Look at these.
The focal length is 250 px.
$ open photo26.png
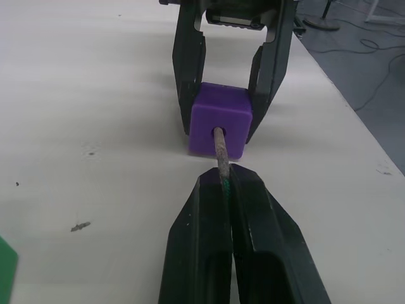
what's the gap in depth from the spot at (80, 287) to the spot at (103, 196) ~1.0 inches.
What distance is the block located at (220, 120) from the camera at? ~4.8 inches.
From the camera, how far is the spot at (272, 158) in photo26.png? ~5.5 inches.
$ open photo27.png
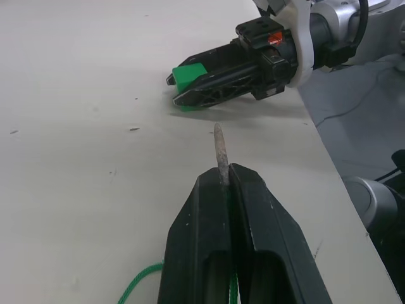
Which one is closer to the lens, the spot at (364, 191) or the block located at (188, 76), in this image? The block located at (188, 76).
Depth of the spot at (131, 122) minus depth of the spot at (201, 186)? ~5.0 inches.
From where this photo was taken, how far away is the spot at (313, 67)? ~8.8 inches.
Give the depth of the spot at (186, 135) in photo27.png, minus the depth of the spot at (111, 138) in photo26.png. 2.5 inches.
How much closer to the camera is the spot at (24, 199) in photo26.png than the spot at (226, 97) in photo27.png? 4.1 inches.
